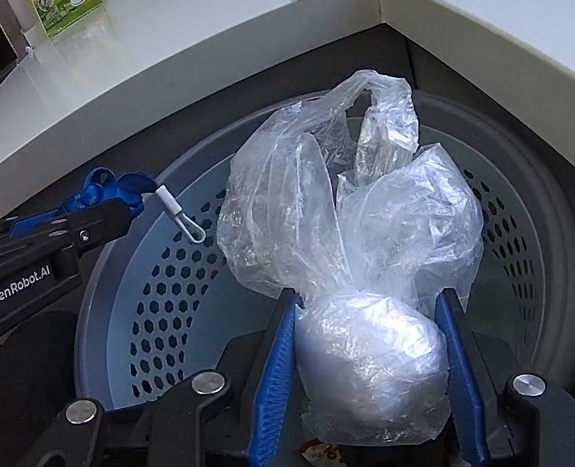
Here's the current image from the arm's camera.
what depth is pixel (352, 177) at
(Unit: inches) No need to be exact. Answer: Pixel (352, 177) sits about 5 in away.
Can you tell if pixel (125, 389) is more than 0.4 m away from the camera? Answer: no
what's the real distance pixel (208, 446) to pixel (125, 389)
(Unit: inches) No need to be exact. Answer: Best guess: 7 in.
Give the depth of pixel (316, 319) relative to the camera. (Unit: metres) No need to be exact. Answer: Pixel (316, 319) sits about 0.11 m away.
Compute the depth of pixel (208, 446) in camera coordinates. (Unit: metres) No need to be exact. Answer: It's about 0.07 m away.
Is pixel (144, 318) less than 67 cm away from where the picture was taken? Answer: yes
